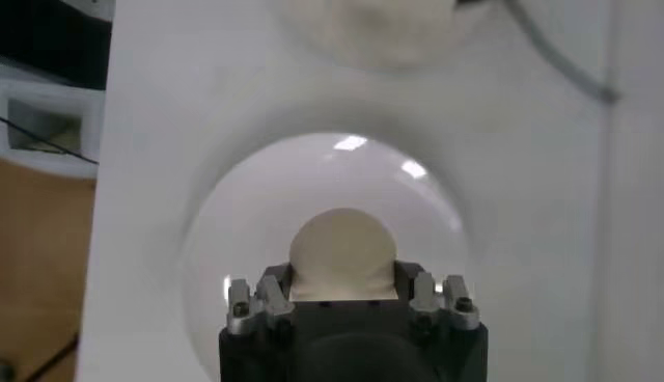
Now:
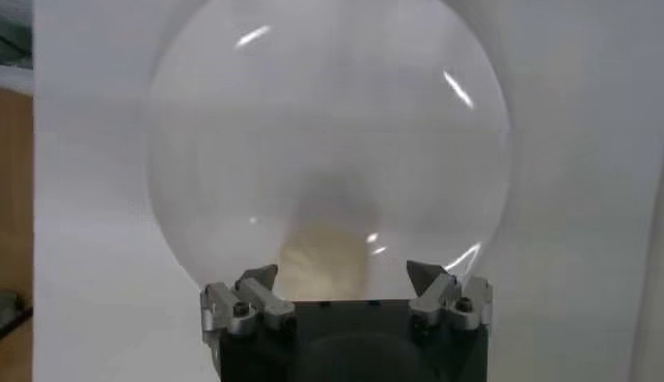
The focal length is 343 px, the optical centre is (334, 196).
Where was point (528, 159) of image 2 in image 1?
[491, 271]
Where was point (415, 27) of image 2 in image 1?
[396, 174]
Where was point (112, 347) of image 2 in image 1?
out of view
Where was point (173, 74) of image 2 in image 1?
[206, 215]
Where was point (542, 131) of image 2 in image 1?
[500, 248]
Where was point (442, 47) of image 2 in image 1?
[418, 189]
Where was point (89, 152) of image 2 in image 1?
[132, 274]
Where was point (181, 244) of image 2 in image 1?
[205, 352]
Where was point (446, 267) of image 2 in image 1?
hidden
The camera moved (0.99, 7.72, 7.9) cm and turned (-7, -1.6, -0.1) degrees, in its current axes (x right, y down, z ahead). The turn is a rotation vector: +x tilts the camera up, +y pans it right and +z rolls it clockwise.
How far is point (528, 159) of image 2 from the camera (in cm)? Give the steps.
Same point in image 1: (491, 271)
Lens distortion: small
With the camera's turn undone = (491, 271) rotated by (7, 1.6, 0.1) degrees = (500, 229)
Parallax in y = 229 − 159 = 70 px
Pixels from centre = 229 − 196 = 33 px
Depth = (focal length × move down − pixels from centre × move ahead) ÷ parallax = (343 × 7.72 − 33 × 7.9) ÷ 70 = (2647.96 − 260.7) ÷ 70 = 2387.26 ÷ 70 = 34.1 cm
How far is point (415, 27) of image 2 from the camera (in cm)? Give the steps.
Same point in image 1: (396, 174)
Lens distortion: small
With the camera's turn undone = (396, 174) rotated by (7, 1.6, 0.1) degrees = (407, 131)
Parallax in y = 131 − 27 = 104 px
Pixels from centre = 131 − 196 = -65 px
Depth = (focal length × move down − pixels from centre × move ahead) ÷ parallax = (343 × 7.72 − (-65) × 7.9) ÷ 104 = (2647.96 − (-513.5)) ÷ 104 = 3161.46 ÷ 104 = 30.4 cm
